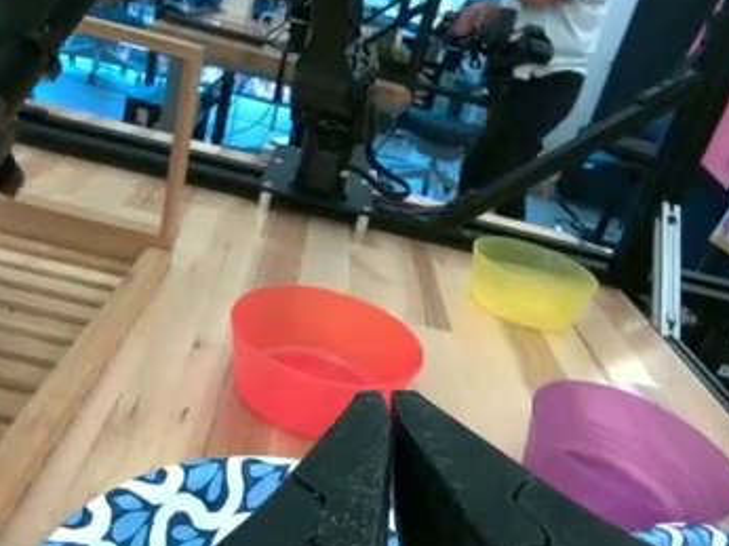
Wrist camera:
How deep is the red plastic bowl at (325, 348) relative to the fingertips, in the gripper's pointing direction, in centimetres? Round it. 34
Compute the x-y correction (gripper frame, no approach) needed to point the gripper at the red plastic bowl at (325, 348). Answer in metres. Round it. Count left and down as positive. (0.01, 0.14)
